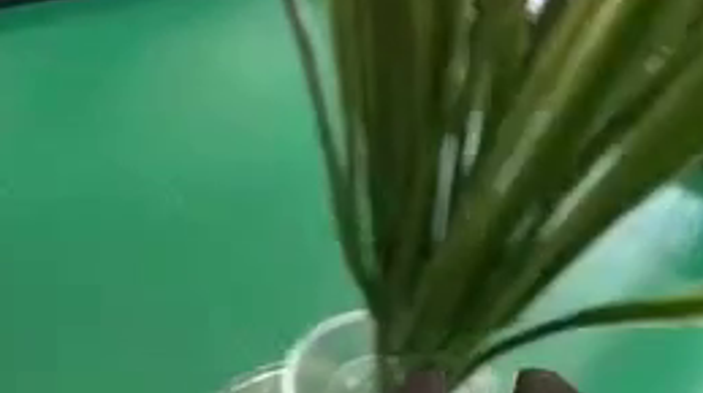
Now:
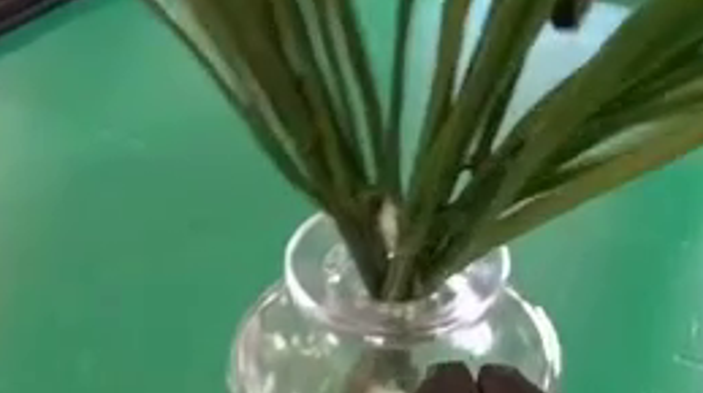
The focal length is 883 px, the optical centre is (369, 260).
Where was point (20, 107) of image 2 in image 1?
[36, 100]
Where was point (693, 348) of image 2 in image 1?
out of view
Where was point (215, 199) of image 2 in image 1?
[256, 292]
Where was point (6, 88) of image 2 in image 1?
[22, 70]
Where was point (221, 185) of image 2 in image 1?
[263, 276]
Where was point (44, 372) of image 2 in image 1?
out of view
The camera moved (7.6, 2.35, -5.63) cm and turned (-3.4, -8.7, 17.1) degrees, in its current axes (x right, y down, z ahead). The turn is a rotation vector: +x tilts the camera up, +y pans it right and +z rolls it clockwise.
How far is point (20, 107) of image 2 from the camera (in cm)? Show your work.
In image 1: (36, 100)
Lens distortion: small
Without the rotation = (36, 100) rotated by (3.4, 8.7, -17.1) degrees = (140, 137)
Disparity in x = 140 − 20 = 120 px
Pixels from centre = 140 − 369 = -229 px
Depth = (focal length × move right − pixels from centre × move ahead) ÷ disparity = (883 × 7.6 − (-229) × (-5.63)) ÷ 120 = (6710.8 − 1289.27) ÷ 120 = 5421.53 ÷ 120 = 45.2 cm
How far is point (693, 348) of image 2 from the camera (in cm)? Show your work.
In image 1: out of view, so can't triangulate
Depth ≈ 30.2 cm
